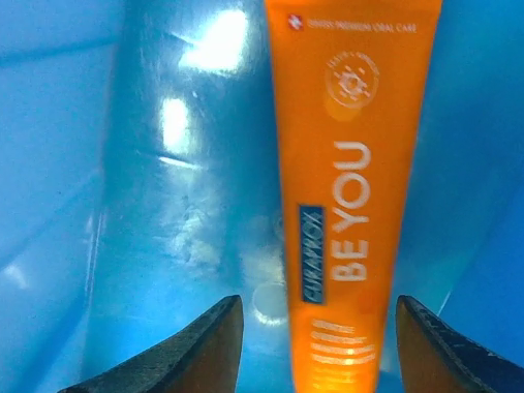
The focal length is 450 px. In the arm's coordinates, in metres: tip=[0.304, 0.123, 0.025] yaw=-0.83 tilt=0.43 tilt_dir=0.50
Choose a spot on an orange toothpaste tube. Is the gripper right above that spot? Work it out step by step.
Orange toothpaste tube: at (351, 46)
Going straight down, the gripper lands at: (318, 305)
Gap right in the image ≈ 0.005 m
Gap up in the image ≈ 0.079 m
Image right, in the arm's axes = (cos(yaw), sin(yaw)) = (cos(-0.83), sin(-0.83)) = (0.675, -0.738)
Image up, in the arm's axes = (-sin(yaw), cos(yaw)) = (0.738, 0.675)
Move = gap right * image right + gap up * image up = 0.005 * (0.675, -0.738) + 0.079 * (0.738, 0.675) = (0.062, 0.050) m
New position = tip + move = (0.304, 0.123) + (0.062, 0.050) = (0.366, 0.173) m
Distance to move = sqrt(0.062^2 + 0.050^2) = 0.080 m
Lined up (within 0.02 m)? 0.080 >= 0.02, so no
